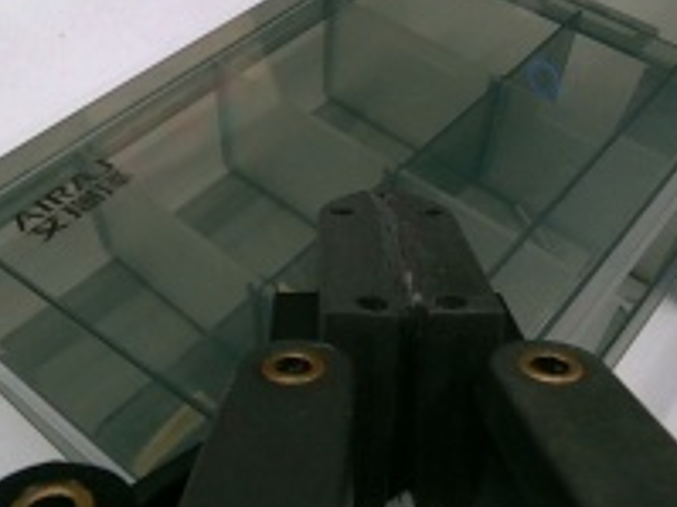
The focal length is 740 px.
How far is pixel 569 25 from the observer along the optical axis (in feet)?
0.756

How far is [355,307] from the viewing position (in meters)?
0.080

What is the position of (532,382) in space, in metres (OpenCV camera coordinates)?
(0.018, 0.012, 0.069)

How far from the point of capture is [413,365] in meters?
0.081

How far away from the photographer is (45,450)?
17.9 centimetres

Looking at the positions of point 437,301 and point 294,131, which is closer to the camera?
point 437,301

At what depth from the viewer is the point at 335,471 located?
0.190ft

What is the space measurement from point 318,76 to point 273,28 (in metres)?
0.028

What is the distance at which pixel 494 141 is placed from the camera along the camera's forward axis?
216 mm

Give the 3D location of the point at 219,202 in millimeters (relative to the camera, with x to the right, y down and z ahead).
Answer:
(-37, -16, 228)

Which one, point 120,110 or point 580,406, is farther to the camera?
point 120,110

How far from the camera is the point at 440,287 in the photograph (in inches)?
3.29

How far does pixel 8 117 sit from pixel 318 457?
0.769ft

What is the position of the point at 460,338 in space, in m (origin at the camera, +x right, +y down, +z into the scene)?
(0.013, 0.009, 0.079)

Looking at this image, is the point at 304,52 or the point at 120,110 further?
the point at 304,52

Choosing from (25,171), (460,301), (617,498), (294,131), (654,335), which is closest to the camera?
(617,498)

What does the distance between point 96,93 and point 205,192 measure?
6.8 cm

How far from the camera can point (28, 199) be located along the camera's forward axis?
0.178 m

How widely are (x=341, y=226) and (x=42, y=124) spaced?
18.8cm

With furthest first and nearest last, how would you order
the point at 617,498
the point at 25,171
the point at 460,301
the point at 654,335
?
the point at 654,335
the point at 25,171
the point at 460,301
the point at 617,498

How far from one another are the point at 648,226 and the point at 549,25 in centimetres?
11.8

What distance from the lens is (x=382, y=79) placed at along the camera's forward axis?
0.785 ft
